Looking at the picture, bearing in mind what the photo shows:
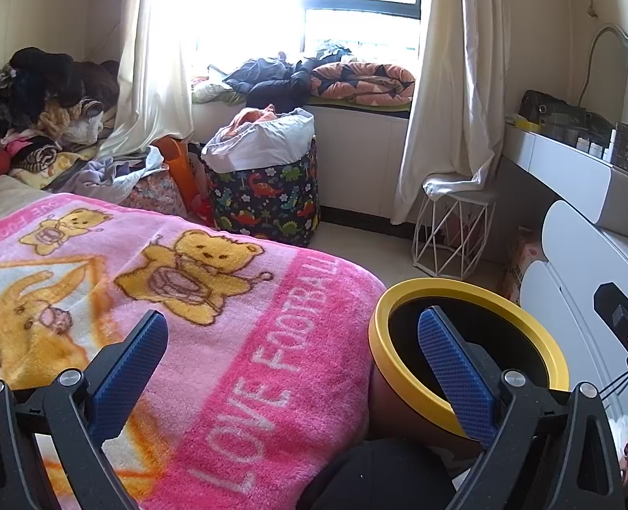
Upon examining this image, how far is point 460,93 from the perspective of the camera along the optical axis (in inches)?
42.35

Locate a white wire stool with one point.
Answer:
(452, 232)

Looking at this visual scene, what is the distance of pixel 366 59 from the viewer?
4.458 ft

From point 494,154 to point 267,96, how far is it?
1.117 m

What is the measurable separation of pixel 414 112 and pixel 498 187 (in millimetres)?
574

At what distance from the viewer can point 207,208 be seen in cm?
165.0

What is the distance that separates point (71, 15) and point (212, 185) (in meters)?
2.080

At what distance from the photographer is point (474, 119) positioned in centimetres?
105.2

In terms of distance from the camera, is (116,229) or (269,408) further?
(116,229)

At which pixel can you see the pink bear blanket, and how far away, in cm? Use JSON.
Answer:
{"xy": [99, 273], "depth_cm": 39.3}

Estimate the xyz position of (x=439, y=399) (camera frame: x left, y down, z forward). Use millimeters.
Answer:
(-108, 123, 225)

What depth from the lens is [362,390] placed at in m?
0.325

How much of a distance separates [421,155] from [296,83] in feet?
2.306

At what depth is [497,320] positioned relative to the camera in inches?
15.60

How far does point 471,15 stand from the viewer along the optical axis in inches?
33.15

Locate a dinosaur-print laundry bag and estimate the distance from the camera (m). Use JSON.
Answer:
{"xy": [267, 202], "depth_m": 1.272}

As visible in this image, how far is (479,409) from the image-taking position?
68mm

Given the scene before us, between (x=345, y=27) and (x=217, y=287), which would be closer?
(x=217, y=287)

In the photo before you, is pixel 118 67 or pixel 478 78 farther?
pixel 118 67

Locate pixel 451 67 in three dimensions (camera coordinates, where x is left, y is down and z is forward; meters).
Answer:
(-0.609, -0.776, 1.042)
